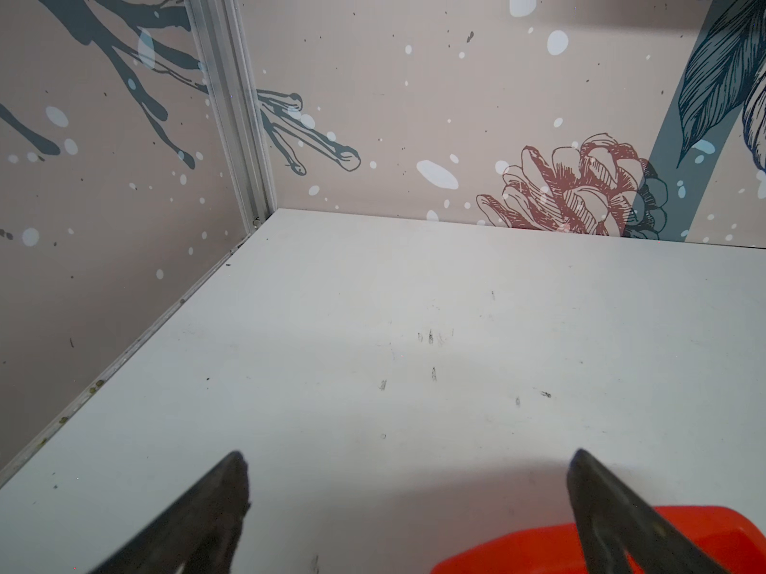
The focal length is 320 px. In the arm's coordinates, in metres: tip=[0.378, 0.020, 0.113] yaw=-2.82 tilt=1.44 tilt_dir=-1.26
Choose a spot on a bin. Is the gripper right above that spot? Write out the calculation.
Bin: pixel (724, 537)
Where the gripper would land: below the image
Error right in the image ≈ 0.125 m
Error up in the image ≈ -0.001 m
Image right, in the arm's axes = (cos(yaw), sin(yaw)) = (cos(-2.82), sin(-2.82)) = (-0.949, -0.316)
Image up, in the arm's axes = (-sin(yaw), cos(yaw)) = (0.316, -0.949)
Move = error right * image right + error up * image up = 0.125 * (-0.949, -0.316) + (-0.001) * (0.316, -0.949) = (-0.119, -0.039) m
New position = tip + move = (0.378, 0.020) + (-0.119, -0.039) = (0.259, -0.019) m
Distance to move = sqrt((-0.119)^2 + (-0.039)^2) = 0.125 m
Lined up (within 0.02 m)? 0.125 >= 0.02, so no
